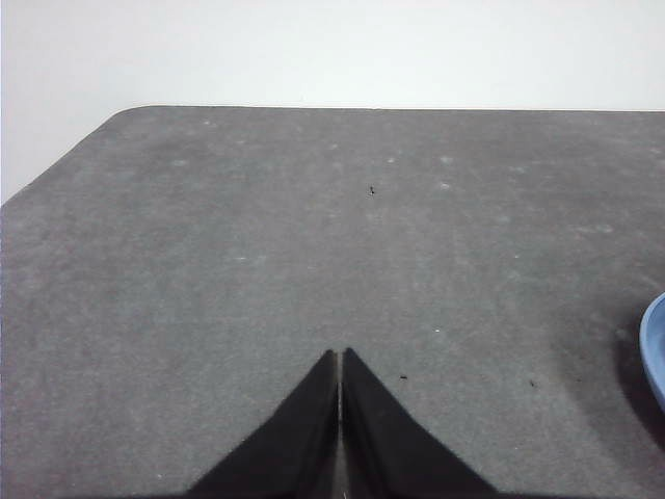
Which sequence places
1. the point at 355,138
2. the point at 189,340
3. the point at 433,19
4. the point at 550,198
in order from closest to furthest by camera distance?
the point at 189,340, the point at 550,198, the point at 355,138, the point at 433,19

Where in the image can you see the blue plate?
(657,348)

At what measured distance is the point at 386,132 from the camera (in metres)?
0.635

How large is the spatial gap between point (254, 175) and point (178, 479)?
0.346 m

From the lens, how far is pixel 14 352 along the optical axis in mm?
286

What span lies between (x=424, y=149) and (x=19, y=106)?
23.31 inches

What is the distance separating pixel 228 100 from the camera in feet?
2.316

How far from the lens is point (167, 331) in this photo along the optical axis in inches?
11.98

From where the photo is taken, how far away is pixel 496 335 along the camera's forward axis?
12.04 inches

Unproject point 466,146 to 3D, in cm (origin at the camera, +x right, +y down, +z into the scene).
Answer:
(15.8, -13.1, 59.4)

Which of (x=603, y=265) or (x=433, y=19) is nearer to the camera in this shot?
(x=603, y=265)

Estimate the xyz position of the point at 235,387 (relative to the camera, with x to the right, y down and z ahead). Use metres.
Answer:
(-0.059, 0.077, 0.266)

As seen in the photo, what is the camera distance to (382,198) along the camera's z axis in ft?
1.547

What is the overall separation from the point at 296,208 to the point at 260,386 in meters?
0.216

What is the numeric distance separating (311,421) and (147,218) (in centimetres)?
38.4

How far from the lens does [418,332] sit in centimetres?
30.7

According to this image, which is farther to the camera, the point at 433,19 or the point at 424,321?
the point at 433,19

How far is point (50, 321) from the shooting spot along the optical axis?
30.9 centimetres
